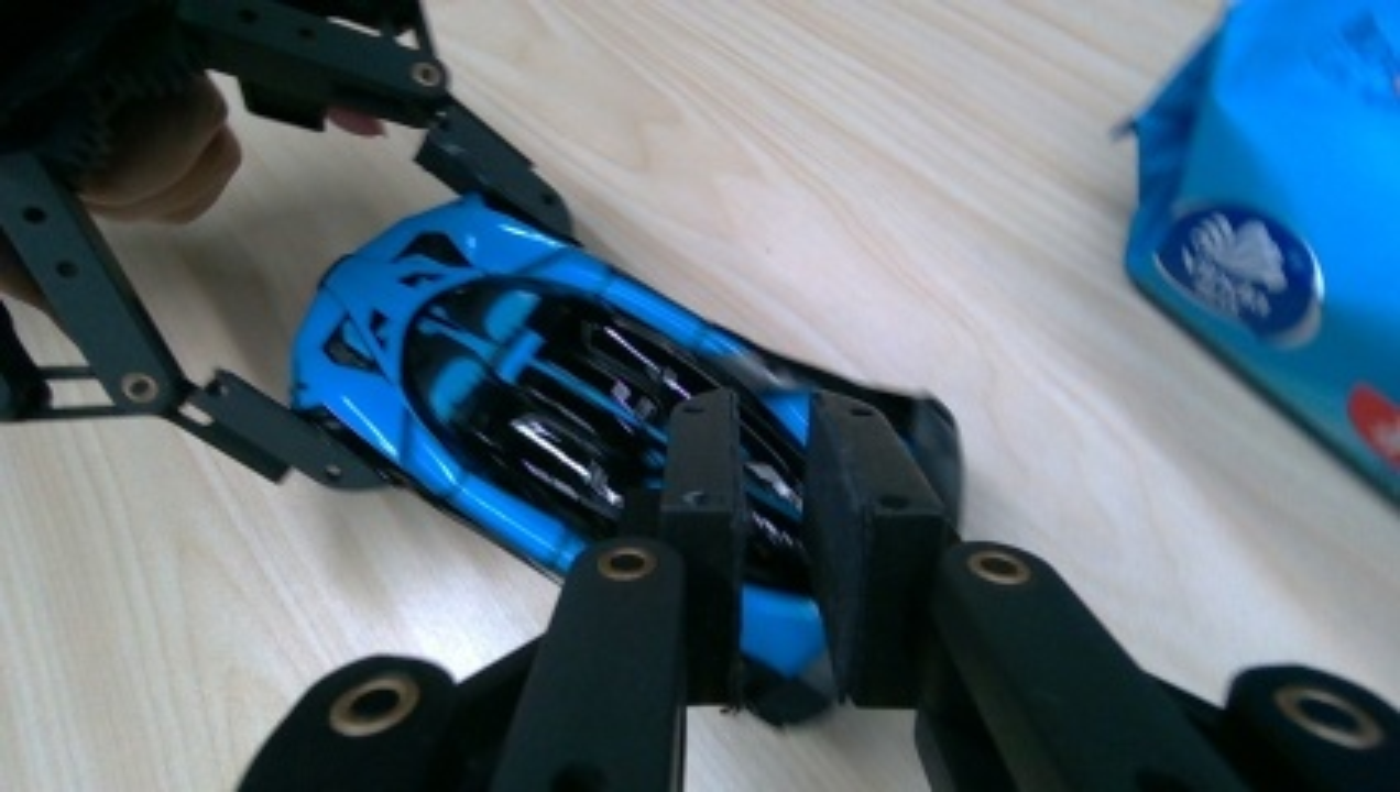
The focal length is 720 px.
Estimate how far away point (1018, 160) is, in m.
0.209
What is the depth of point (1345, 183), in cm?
12.7
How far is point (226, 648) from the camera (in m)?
0.173
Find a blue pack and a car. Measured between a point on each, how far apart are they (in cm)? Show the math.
Blue pack: pixel (1266, 222), depth ~ 13.8 cm
Car: pixel (496, 361), depth ~ 15.4 cm
Difference across the image ~ 15.6 cm
Depth difference = 15.4 - 13.8 = 1.6 cm
Total distance = sqrt(difference across the image**2 + depth difference**2) = sqrt(15.6**2 + 1.6**2) = 15.7 cm
